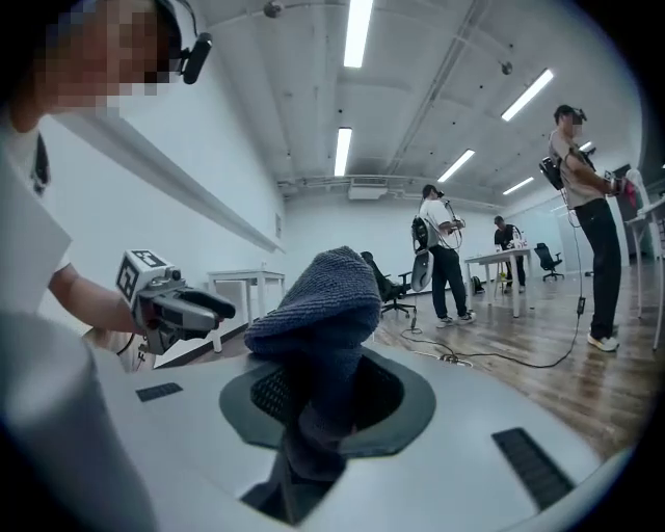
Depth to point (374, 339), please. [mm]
1457 millimetres
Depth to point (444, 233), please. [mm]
1457 millimetres
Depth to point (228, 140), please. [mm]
1368 millimetres
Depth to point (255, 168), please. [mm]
2152 millimetres
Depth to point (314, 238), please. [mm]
3833 millimetres
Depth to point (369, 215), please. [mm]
3836 millimetres
